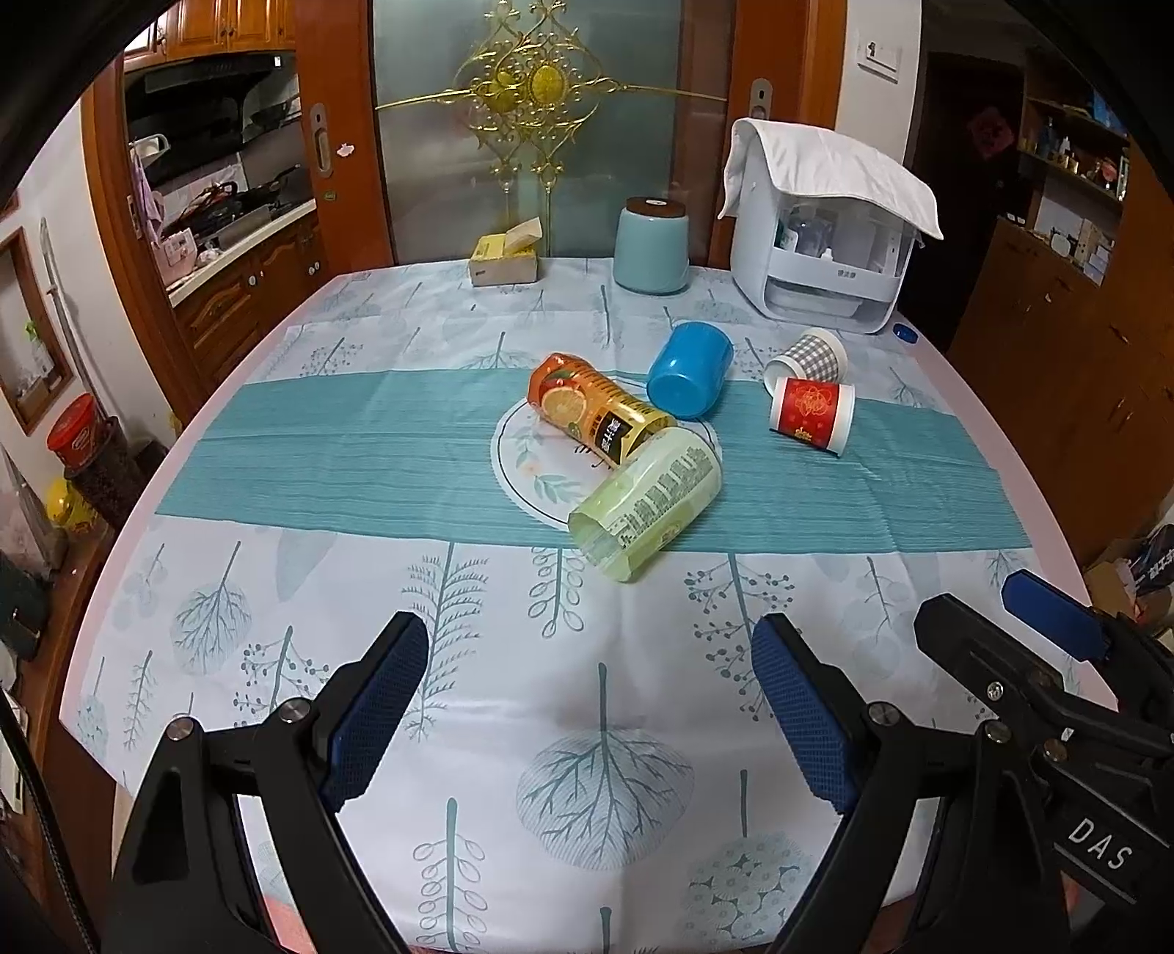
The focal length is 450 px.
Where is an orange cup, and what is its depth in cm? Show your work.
Position in the image: (595, 408)
Edge pixels: (577, 441), (615, 382)
Span in the image = sqrt((615 - 577)**2 + (441 - 382)**2) = 70 px
Actual span ~ 5.6 cm
Distance from the camera = focal length * actual span / span in the image = 450 * 5.6 / 70 = 36.0 cm
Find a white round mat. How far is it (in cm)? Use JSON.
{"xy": [525, 470], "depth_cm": 37.2}
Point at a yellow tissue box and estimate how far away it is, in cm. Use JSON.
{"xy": [505, 257], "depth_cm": 59.2}
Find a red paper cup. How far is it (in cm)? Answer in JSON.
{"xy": [811, 415], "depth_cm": 36.7}
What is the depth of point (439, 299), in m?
0.593
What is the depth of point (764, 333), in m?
0.550
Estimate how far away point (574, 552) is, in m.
0.320
